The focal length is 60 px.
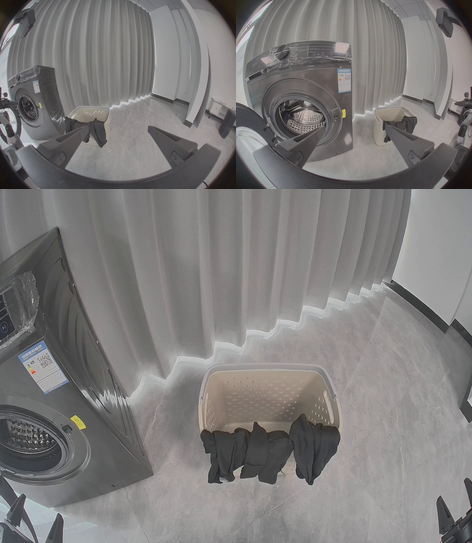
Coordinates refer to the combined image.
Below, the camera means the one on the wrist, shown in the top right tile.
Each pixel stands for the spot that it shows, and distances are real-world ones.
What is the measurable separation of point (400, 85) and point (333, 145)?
208.4 cm

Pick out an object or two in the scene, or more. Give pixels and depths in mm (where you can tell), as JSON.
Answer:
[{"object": "steel drum", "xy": [303, 118], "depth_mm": 467}, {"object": "open machine door", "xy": [248, 128]}, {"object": "basket", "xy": [388, 114], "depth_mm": 676}]

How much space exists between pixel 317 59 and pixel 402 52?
2.18 metres

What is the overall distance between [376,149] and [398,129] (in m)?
0.69

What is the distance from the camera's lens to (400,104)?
4.671 ft

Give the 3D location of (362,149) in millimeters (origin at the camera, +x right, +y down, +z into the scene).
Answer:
(92, 555, 516)

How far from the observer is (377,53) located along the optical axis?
85.6cm

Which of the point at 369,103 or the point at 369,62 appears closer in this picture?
the point at 369,62

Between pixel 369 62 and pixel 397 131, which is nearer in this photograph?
pixel 397 131

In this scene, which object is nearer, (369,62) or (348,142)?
(348,142)

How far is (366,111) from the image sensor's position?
1178mm

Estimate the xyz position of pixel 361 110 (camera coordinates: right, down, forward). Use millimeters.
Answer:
(136, 271, 1060)

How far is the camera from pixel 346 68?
28.0 centimetres

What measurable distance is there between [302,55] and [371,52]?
0.95 metres

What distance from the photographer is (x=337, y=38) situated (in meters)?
0.53

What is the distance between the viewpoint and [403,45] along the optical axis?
50.22 inches

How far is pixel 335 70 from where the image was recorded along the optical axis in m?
0.26

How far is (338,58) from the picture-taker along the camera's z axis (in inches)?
9.45
